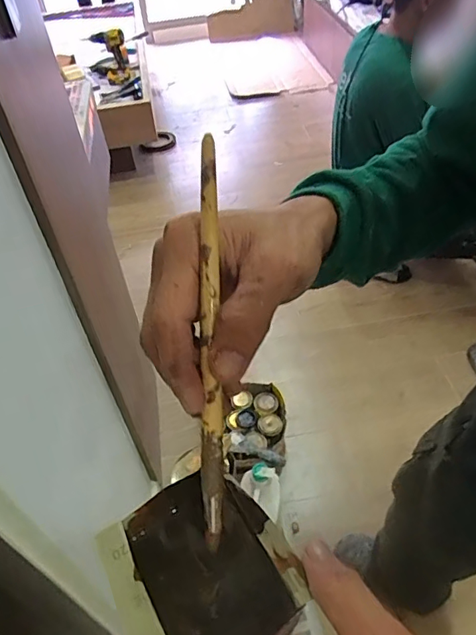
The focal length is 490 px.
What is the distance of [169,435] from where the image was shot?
1522 mm

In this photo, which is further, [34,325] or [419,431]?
[419,431]

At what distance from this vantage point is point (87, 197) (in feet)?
5.79

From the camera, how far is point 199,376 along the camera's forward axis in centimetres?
22.5

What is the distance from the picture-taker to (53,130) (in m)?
1.70

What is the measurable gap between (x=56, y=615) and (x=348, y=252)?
2.761 ft

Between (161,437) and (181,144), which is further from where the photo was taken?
(181,144)

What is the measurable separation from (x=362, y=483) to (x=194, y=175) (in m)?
1.83

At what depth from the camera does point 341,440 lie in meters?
1.53

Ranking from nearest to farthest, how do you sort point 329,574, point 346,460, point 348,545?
1. point 329,574
2. point 348,545
3. point 346,460

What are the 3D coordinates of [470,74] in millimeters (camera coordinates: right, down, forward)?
(821, -860, 1788)

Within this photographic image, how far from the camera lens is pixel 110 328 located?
5.272 feet

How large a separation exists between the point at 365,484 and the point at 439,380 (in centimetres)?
45.3

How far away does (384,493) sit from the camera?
1.42 metres

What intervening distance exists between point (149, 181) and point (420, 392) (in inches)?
67.99

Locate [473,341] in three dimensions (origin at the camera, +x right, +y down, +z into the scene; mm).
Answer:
(804, 83, 1705)

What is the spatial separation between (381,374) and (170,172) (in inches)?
64.15

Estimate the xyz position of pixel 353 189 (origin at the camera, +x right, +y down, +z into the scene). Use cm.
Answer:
(7.3, -8.0, 31.4)

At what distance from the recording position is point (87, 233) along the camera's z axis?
1705 mm

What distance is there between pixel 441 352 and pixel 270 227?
160.6cm

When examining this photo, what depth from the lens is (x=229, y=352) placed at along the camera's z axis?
8.59 inches

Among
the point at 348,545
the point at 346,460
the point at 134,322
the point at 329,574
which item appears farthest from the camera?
the point at 134,322
